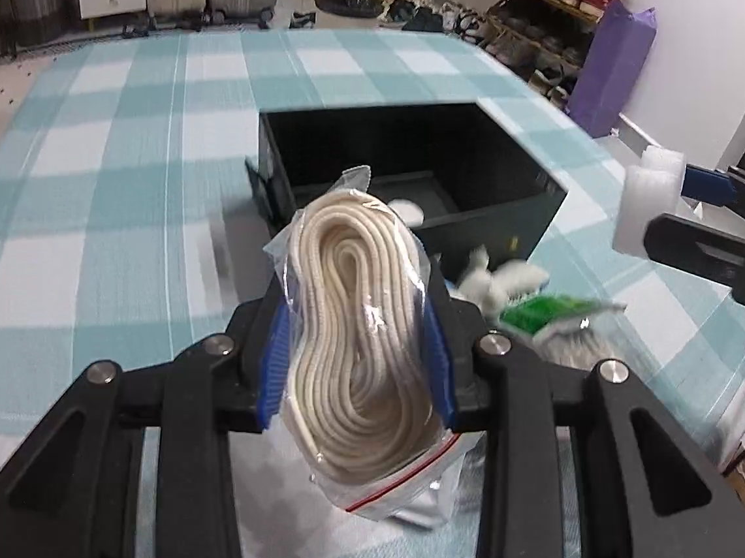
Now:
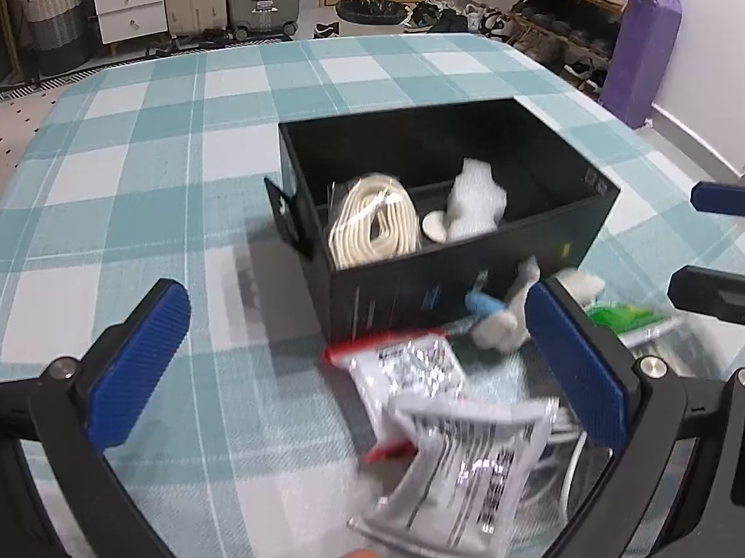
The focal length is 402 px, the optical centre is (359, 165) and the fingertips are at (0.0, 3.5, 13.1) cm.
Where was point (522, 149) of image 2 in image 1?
[480, 149]
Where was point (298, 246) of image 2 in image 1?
[273, 222]
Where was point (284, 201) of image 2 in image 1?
[261, 182]
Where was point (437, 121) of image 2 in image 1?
[405, 118]
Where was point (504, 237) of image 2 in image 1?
[456, 227]
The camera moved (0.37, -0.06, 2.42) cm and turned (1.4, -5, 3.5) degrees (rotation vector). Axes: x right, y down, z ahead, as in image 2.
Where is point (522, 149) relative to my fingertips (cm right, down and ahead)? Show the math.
In image 1: (480, 149)
Lens distortion: small
Without the rotation = (480, 149) rotated by (-1.4, 5, -3.5) degrees = (518, 150)
Shift in x = 518 - 522 = -4 px, too small to triangulate
Depth ≈ 27.3 cm
Right of the camera ≈ 11.8 cm
Down from the camera ≈ -1.1 cm
Offset = (right, down, depth) - fingertips = (11.8, -1.1, 27.3) - (0.0, 3.5, 13.1) = (11.8, -4.6, 14.2) cm
Between the fingers? no
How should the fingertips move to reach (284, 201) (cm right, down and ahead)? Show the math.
In image 1: (261, 182)
Lens distortion: too large to triangulate
Depth ≈ 21.8 cm
Right of the camera = (x - centre x) * depth / focal length = (284 - 359) * 21.8 / 402 = -4.1 cm
Down from the camera = (y - centre y) * depth / focal length = (201 - 165) * 21.8 / 402 = 2.0 cm
Offset = (right, down, depth) - fingertips = (-4.1, 2.0, 21.8) - (0.0, 3.5, 13.1) = (-4.1, -1.5, 8.7) cm
Between the fingers? no
